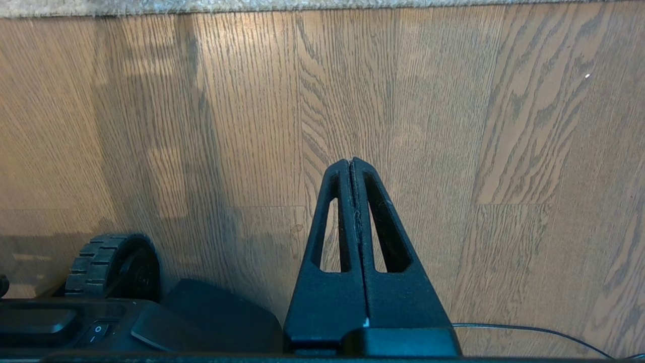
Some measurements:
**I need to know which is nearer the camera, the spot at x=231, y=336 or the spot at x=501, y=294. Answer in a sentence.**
The spot at x=231, y=336 is closer.

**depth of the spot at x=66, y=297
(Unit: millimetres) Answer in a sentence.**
That's 373 mm.

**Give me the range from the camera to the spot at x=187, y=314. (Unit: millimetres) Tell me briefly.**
About 477 mm from the camera.

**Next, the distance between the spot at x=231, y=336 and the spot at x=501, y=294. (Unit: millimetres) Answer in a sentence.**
They're about 439 mm apart.

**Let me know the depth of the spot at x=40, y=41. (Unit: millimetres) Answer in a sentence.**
The camera is 411 mm from the spot at x=40, y=41.

